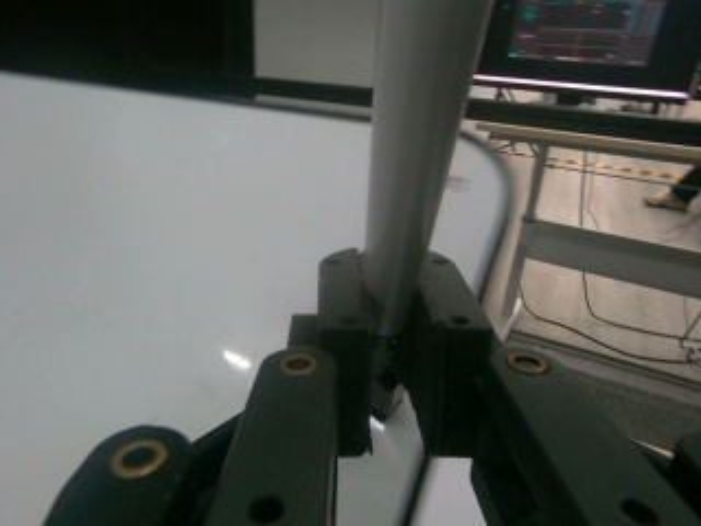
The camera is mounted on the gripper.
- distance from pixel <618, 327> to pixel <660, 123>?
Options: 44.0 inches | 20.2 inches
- 44.0 inches
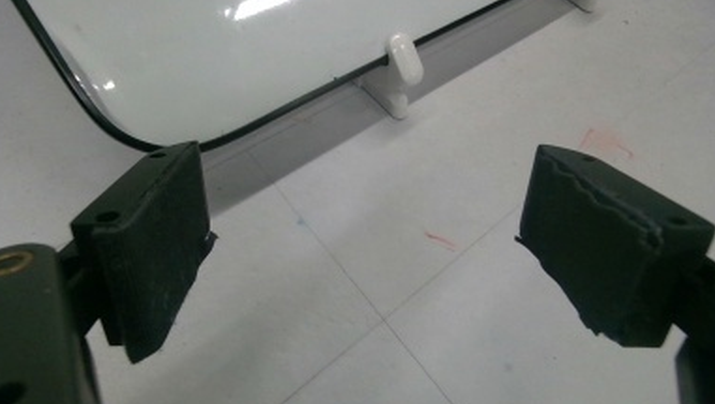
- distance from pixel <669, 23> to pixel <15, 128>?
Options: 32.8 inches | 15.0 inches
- 15.0 inches
